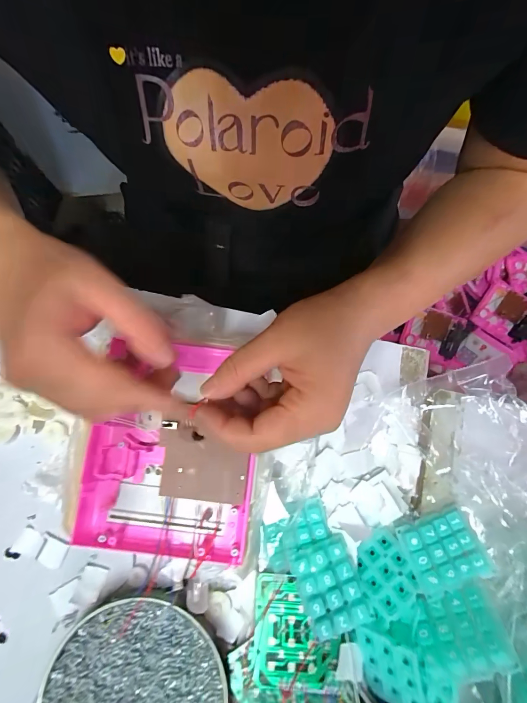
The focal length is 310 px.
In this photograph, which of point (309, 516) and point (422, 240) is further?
point (309, 516)

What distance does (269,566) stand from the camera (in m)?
0.257

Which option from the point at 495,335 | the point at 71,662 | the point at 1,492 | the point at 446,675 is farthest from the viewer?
the point at 495,335

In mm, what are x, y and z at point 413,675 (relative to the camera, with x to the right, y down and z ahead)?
(103, 222, 211)

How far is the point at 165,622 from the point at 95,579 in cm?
7.0

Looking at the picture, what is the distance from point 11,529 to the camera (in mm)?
272

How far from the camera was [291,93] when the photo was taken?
16.1cm

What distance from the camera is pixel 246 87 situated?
16.7cm

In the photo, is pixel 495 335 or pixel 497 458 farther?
pixel 495 335

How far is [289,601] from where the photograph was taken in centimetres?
24.7

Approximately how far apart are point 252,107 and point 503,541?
0.355m

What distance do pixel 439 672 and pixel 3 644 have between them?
33.7 centimetres

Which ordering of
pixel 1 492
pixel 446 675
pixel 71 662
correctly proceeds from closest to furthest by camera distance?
1. pixel 446 675
2. pixel 71 662
3. pixel 1 492

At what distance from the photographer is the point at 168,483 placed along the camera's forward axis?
24.6cm

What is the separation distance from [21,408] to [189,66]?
307mm

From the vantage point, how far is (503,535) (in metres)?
0.244

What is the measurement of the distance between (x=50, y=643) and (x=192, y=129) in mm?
405

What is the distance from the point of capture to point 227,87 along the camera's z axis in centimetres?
16.7

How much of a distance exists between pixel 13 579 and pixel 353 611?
0.284 metres

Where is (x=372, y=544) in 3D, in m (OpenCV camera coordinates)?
(0.093, 0.165, 0.264)

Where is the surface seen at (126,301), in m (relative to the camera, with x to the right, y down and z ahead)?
(-0.077, -0.028, 0.173)

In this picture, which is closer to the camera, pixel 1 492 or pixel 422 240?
pixel 422 240

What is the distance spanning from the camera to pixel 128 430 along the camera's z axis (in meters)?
0.256
